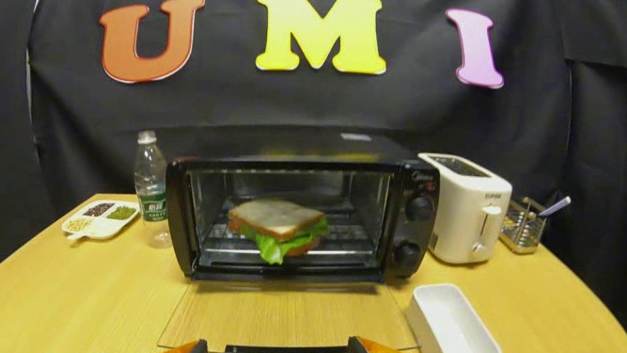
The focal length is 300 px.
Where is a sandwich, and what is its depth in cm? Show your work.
Pixel: (278, 223)
Edge pixels: (235, 231), (327, 231)
Span in pixels = 327 − 235 = 92 px
True span ≈ 13.1 cm
Distance = focal length × true span ÷ span in pixels = 300 × 13.1 ÷ 92 = 42.7 cm
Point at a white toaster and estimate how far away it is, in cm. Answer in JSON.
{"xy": [475, 190], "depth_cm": 36.5}
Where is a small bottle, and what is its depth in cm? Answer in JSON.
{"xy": [148, 160], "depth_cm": 43.3}
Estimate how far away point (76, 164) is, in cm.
72.1
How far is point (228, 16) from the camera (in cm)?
60.1
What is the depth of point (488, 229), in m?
0.384
